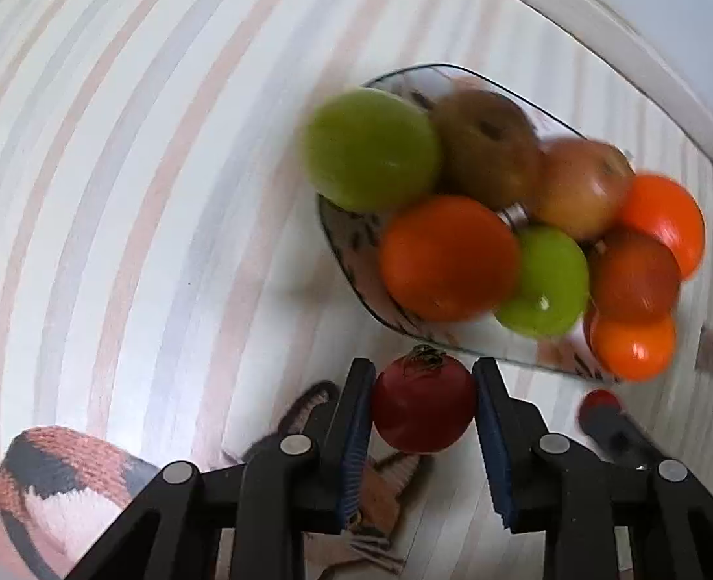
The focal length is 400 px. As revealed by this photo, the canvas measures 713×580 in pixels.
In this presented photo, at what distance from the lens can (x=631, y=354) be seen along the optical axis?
0.208 metres

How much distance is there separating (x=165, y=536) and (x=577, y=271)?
214 mm

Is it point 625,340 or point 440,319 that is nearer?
point 440,319

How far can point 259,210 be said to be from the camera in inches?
8.34

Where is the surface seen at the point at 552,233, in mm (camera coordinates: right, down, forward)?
(110, -31, 204)

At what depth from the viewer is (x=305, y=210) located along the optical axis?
21.8cm

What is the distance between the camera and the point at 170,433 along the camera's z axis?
196 millimetres

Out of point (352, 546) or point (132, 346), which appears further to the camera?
point (352, 546)

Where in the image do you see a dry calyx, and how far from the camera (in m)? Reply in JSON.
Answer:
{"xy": [425, 355], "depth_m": 0.115}

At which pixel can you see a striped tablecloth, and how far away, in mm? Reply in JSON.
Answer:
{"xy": [94, 149], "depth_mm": 188}

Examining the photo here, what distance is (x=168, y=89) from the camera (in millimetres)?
198

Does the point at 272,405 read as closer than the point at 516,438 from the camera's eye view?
No

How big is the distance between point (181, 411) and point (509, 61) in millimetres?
328

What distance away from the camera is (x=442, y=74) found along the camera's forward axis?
9.40 inches

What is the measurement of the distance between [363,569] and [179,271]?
21.5cm

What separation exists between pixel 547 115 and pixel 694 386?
32.9 cm

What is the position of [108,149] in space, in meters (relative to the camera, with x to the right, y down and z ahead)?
(-0.149, -0.077, 0.190)

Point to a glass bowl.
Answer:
[353, 246]

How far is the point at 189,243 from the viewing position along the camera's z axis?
203 mm

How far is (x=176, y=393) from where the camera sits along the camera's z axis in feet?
0.651
